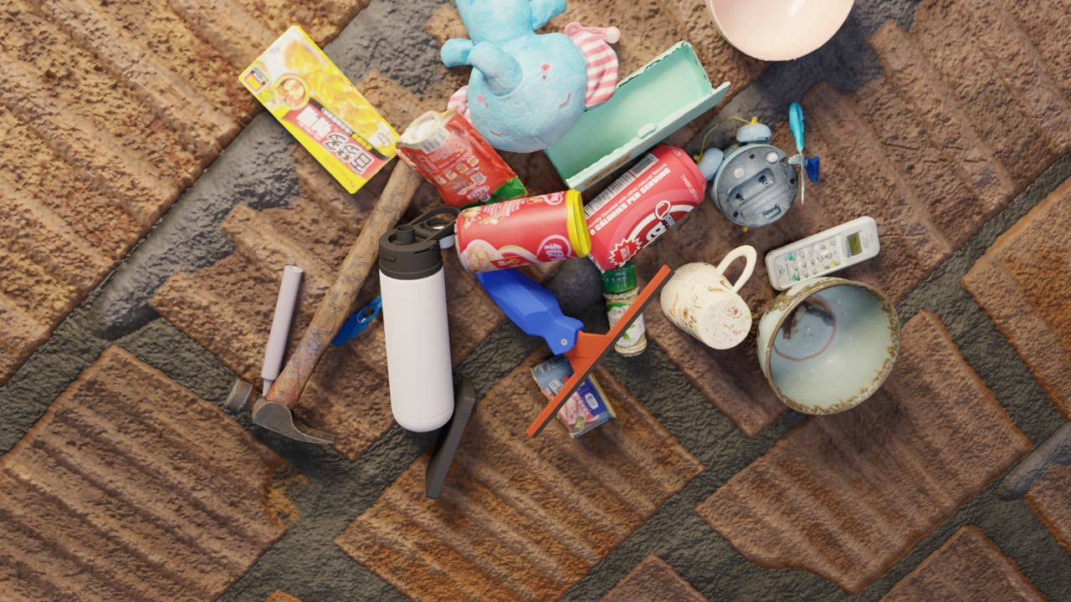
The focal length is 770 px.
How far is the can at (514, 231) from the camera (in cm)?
76.5
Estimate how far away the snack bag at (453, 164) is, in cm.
77.5
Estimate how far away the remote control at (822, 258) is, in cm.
89.0
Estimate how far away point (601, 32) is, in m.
0.764
